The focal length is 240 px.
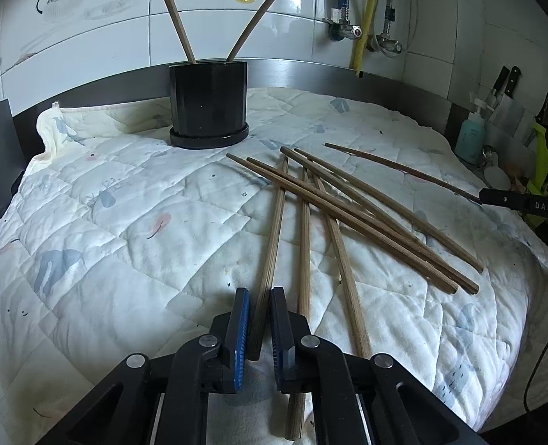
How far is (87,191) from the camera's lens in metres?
0.20

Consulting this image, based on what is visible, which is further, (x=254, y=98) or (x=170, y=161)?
(x=254, y=98)

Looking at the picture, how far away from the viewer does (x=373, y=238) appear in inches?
6.62

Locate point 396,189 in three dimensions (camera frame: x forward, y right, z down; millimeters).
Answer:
(238, 135, -37)

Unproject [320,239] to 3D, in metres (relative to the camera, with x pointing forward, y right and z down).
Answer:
(0.167, 0.033, 0.012)

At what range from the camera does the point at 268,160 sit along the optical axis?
0.866ft

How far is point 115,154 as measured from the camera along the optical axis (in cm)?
26.9

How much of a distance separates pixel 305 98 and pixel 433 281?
16.46 inches

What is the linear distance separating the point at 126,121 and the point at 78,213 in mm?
241

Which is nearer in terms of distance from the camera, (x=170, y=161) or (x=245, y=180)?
(x=245, y=180)

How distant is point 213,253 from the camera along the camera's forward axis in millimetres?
149

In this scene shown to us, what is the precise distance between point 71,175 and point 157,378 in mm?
302

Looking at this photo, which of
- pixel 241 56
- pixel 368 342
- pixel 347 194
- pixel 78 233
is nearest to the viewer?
pixel 368 342

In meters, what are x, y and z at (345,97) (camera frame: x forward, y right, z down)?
(0.493, 0.170, -0.295)

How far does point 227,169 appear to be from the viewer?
0.24 meters

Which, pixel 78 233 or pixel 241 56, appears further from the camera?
pixel 241 56

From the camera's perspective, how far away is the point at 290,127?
0.37m

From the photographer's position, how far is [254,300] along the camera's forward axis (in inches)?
4.90

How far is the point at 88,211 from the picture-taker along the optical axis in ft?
0.56

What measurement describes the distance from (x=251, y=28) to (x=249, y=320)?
10.50 inches

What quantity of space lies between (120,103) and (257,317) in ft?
1.35

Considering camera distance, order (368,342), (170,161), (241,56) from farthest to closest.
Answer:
(241,56), (170,161), (368,342)

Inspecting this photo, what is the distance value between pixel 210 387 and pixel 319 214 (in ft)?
0.50
